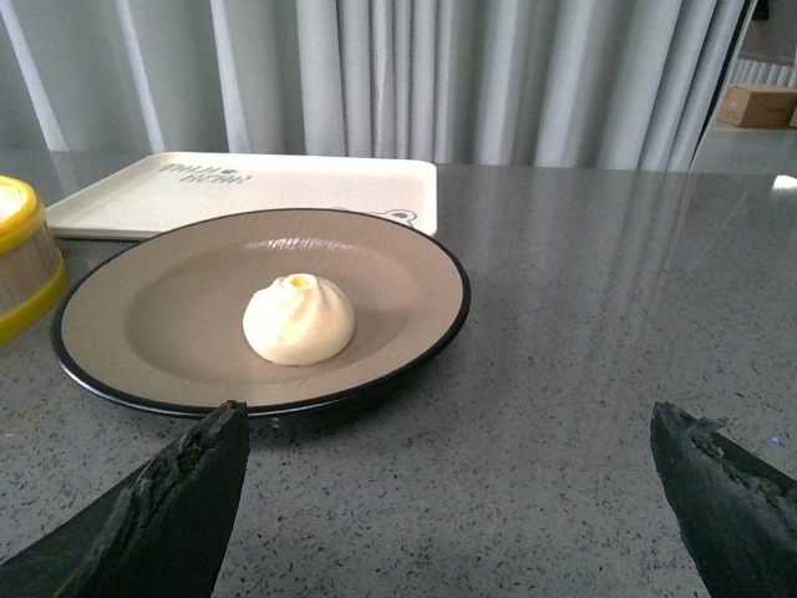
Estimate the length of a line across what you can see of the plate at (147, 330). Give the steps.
Real span: about 21.0 cm
Edge pixels: (57, 312), (467, 312)
Span in the image = 467 - 57 = 410 px
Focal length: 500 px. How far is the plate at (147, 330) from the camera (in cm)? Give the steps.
Depth = focal length * real span / span in the image = 500 * 21.0 / 410 = 25.6 cm
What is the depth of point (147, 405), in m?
0.194
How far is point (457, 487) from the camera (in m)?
0.221
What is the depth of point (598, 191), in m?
0.608
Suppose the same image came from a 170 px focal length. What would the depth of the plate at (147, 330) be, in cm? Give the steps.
Depth = focal length * real span / span in the image = 170 * 21.0 / 410 = 8.7 cm
